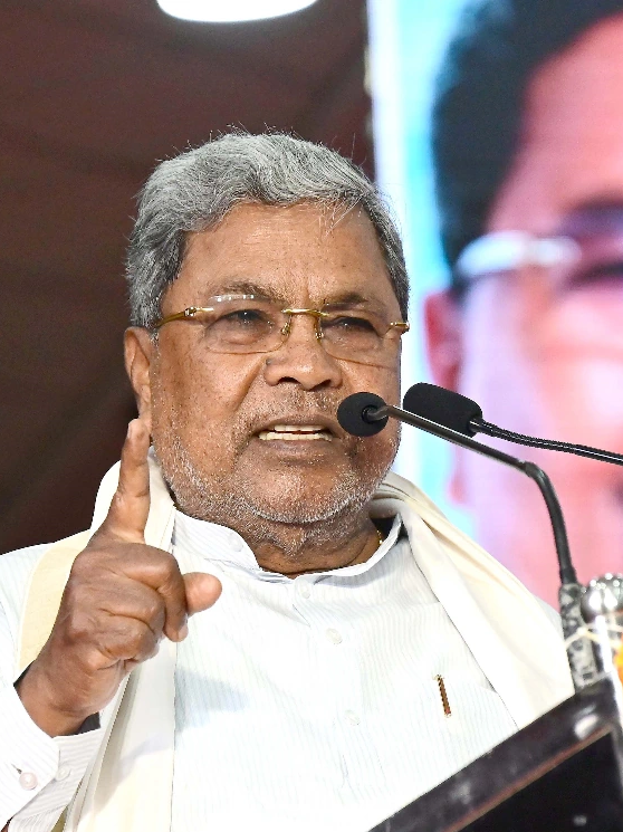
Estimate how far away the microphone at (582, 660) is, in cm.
234.1
